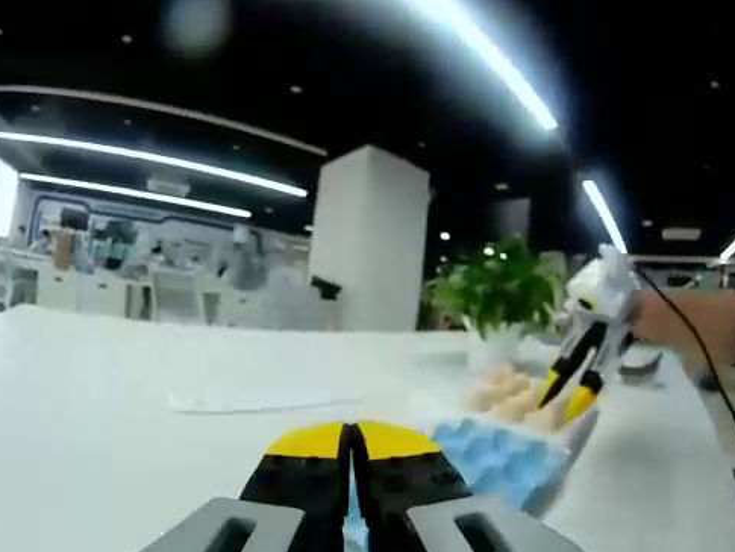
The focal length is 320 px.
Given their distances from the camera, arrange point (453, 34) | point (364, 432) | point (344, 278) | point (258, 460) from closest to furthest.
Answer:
1. point (364, 432)
2. point (258, 460)
3. point (453, 34)
4. point (344, 278)

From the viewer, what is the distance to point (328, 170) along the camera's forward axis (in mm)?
4065

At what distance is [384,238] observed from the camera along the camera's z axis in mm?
3562

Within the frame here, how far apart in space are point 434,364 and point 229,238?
176.21 inches

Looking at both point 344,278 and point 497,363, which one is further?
point 344,278

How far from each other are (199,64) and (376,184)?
7.503 feet

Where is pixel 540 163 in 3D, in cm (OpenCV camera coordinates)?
(226.0, -143.4, 355.7)

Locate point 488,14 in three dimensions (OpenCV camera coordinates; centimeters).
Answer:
(85.5, -172.7, 150.6)

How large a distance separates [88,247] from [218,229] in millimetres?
2161

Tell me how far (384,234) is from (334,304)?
946mm

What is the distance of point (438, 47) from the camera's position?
6.635 feet

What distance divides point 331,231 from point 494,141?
7.384 ft

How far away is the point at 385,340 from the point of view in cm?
112.0

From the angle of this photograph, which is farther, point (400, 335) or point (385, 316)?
point (385, 316)

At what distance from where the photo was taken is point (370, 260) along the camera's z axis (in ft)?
11.373

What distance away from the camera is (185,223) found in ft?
13.938

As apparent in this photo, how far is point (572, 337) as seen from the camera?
0.355 meters

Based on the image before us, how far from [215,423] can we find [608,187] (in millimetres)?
4834

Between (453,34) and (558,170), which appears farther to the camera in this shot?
(558,170)

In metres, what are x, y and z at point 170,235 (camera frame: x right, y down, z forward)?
(-2.923, -0.594, 4.129)

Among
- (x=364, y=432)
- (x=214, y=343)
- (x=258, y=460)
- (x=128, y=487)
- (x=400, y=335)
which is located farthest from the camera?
(x=400, y=335)

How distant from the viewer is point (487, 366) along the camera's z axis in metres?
0.786

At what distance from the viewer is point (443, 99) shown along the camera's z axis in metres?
2.723
